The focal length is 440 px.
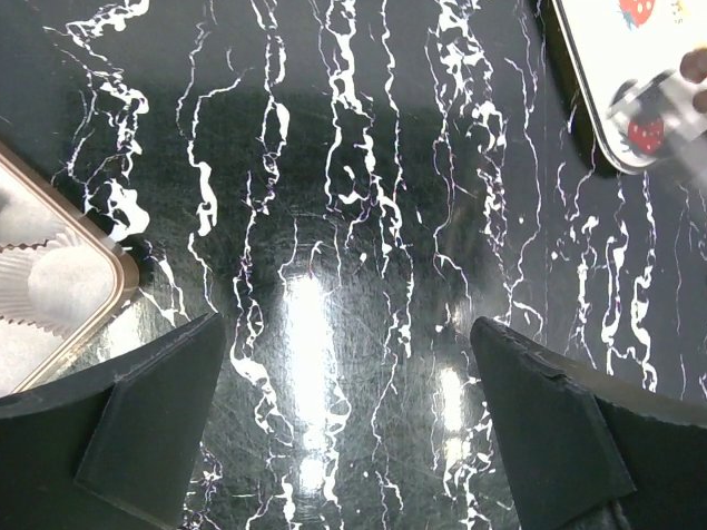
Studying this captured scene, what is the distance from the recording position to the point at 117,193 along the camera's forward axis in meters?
0.295

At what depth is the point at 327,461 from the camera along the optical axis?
340mm

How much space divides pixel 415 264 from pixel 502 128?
0.149 meters

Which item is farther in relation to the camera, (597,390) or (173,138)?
(173,138)

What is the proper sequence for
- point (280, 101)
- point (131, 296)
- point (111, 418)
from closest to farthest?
point (111, 418)
point (131, 296)
point (280, 101)

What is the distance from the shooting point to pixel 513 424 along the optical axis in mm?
113

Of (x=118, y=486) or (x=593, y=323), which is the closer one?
(x=118, y=486)

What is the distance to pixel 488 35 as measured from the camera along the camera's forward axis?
1.261 feet

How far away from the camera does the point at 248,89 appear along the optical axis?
0.322 metres

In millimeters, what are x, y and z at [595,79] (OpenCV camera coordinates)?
(231, -177, 412)

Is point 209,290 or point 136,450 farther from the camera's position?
point 209,290

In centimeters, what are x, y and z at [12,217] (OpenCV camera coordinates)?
(-21.5, -3.0, 27.2)

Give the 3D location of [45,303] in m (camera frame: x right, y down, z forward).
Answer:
(-0.199, 0.025, 0.278)

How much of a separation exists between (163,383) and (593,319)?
0.425 meters

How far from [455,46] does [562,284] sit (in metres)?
0.237

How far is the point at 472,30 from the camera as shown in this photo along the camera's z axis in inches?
14.95

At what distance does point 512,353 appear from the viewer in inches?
4.52

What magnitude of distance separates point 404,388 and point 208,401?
0.816ft

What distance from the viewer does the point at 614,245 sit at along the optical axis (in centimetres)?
42.8

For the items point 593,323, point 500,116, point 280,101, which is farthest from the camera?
point 593,323

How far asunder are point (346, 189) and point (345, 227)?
30 millimetres

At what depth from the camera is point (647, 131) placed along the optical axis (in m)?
0.437

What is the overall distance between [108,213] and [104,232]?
14 millimetres
